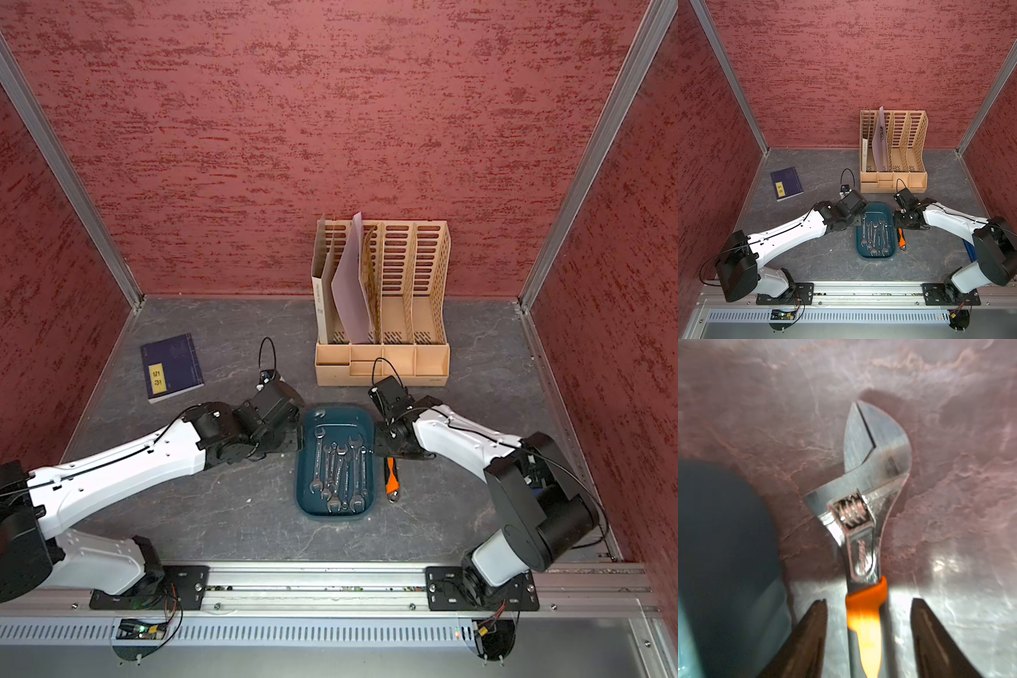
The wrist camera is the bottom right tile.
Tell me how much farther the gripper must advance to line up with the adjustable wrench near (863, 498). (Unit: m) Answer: About 0.022m.
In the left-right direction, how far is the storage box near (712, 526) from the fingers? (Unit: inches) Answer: Left: 2.1in.
